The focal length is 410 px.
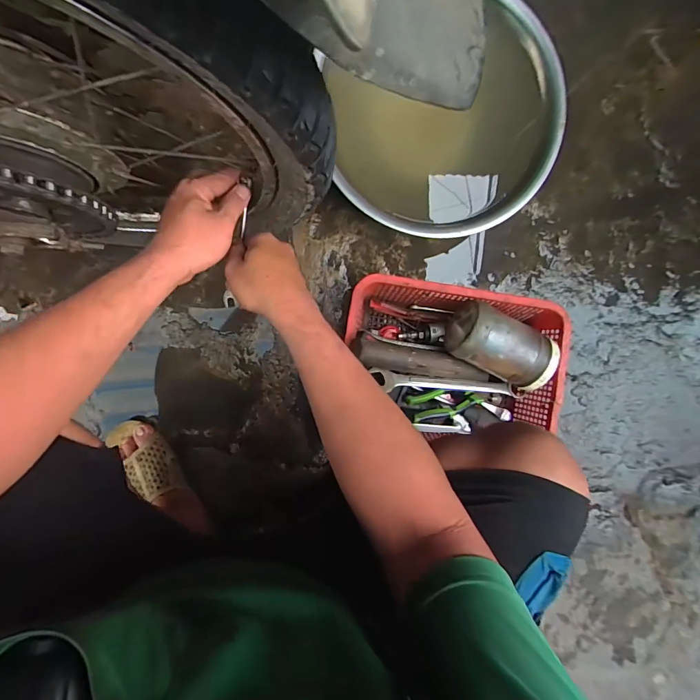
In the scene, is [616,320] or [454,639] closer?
[454,639]

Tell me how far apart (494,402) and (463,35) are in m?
0.560

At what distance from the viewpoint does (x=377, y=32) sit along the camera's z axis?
0.191m

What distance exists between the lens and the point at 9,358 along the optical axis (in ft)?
0.882

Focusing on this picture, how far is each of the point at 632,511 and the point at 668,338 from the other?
327 mm

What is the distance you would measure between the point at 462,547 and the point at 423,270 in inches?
19.30

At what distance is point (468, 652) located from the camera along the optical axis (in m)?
0.236

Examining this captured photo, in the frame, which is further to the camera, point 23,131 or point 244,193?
point 244,193

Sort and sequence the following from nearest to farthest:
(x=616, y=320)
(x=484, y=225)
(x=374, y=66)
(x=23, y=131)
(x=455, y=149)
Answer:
(x=374, y=66) → (x=23, y=131) → (x=484, y=225) → (x=455, y=149) → (x=616, y=320)

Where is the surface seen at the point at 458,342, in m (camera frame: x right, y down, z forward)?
(0.163, -0.012, 0.608)

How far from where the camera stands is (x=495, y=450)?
380mm

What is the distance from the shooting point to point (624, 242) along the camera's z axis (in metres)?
0.733

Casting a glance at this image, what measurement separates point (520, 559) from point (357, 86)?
0.696 meters

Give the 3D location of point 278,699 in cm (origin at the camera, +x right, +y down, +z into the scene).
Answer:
(-3.8, 18.4, 21.3)

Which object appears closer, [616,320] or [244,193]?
[244,193]

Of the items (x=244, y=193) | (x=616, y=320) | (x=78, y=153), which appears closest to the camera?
(x=78, y=153)

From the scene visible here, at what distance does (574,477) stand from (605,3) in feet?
5.068

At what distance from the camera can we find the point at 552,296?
722mm

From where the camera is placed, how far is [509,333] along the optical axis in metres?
0.595

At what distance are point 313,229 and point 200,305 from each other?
22.6cm

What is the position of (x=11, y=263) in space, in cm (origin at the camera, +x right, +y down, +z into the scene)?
(-53.9, -13.8, 64.5)

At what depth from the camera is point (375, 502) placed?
12.82 inches

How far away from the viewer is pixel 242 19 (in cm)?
21.3
